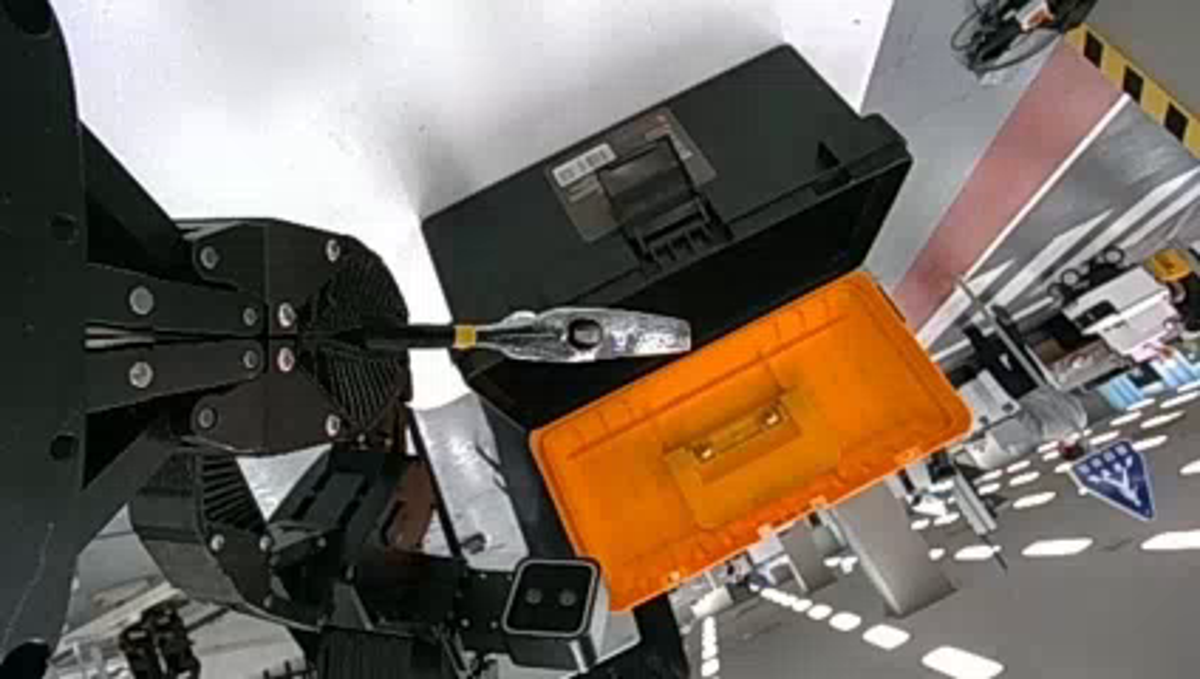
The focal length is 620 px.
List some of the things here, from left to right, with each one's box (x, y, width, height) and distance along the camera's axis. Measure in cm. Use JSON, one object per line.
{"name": "black plastic toolbox", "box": [425, 48, 486, 382], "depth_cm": 42.9}
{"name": "orange plastic tray", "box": [532, 274, 439, 337], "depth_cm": 57.3}
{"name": "blue triangular pennant", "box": [1070, 441, 85, 80], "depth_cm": 400.9}

